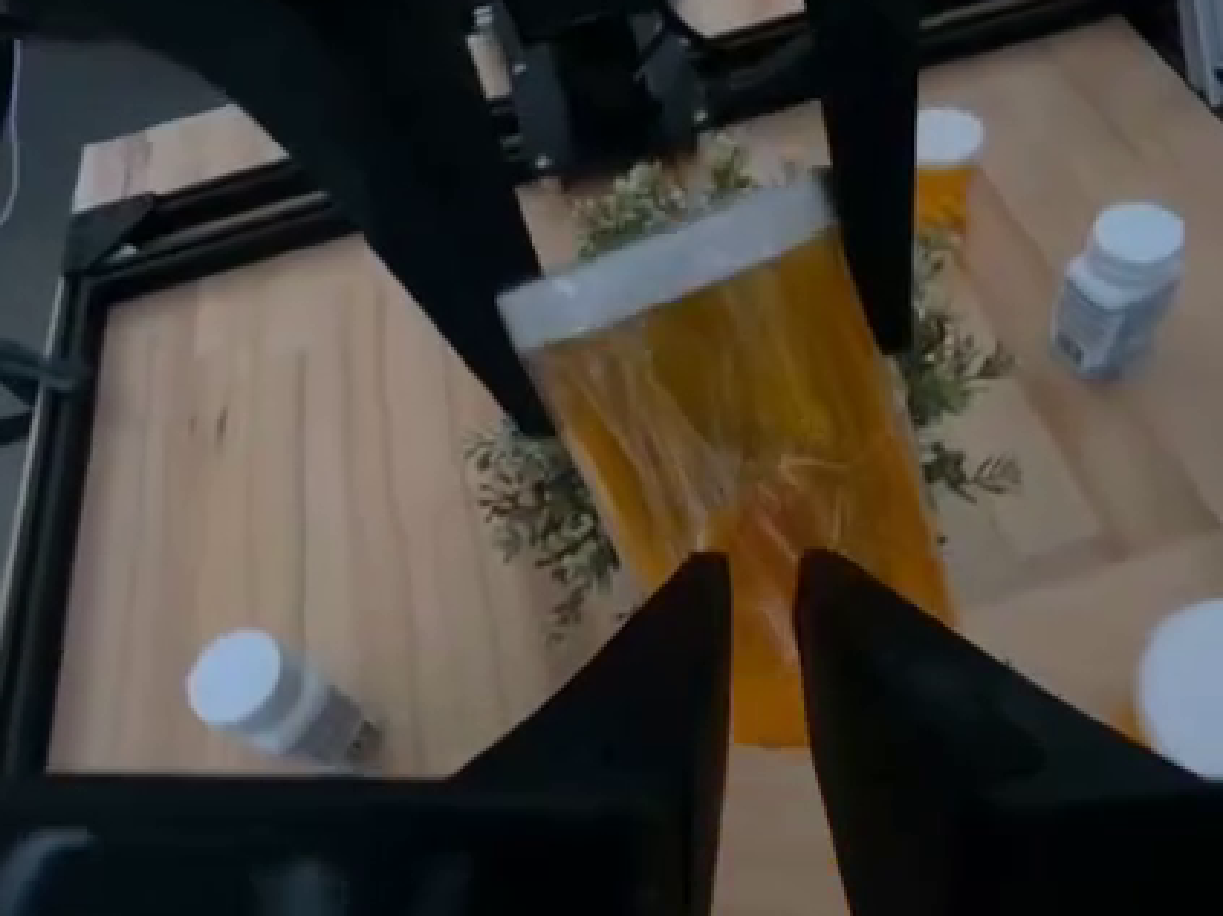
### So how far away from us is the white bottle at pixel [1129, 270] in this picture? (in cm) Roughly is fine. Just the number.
44

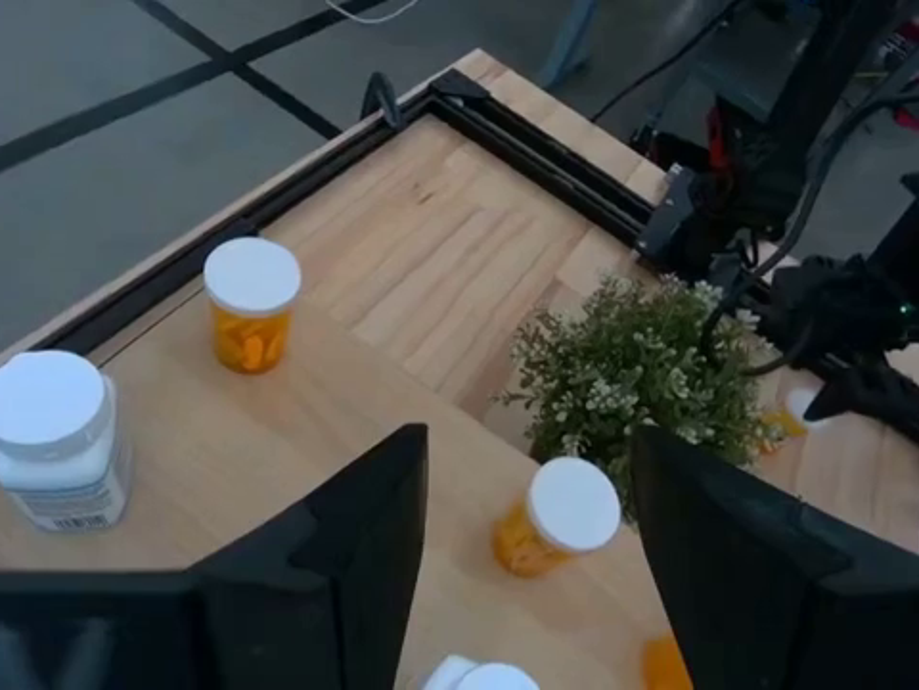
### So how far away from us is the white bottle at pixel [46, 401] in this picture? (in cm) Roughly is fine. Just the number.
22

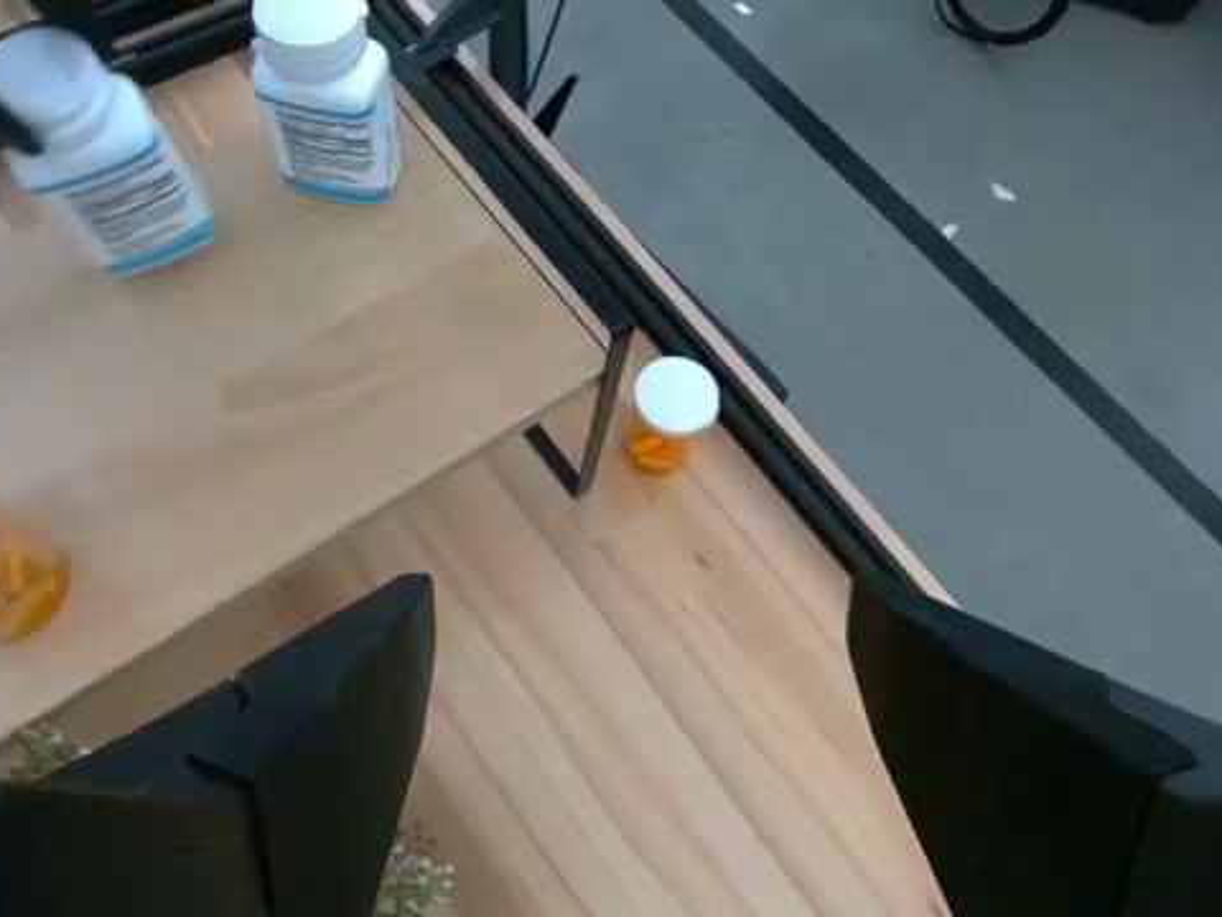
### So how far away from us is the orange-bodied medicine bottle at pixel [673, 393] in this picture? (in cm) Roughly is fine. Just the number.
44

